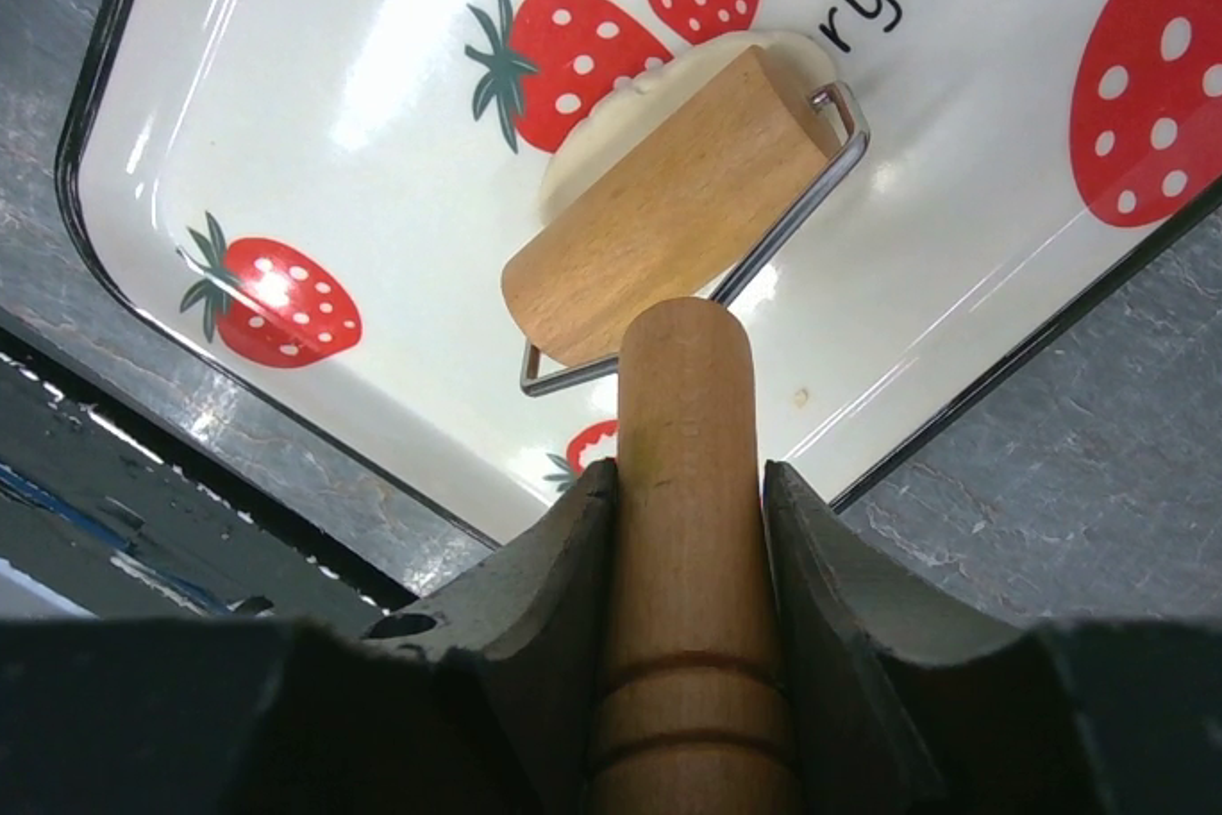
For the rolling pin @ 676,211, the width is 1.5 inches.
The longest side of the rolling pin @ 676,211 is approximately 3.8 inches.
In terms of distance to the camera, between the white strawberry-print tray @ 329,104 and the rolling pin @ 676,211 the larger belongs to the white strawberry-print tray.
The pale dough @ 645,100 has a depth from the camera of 8.4 inches.
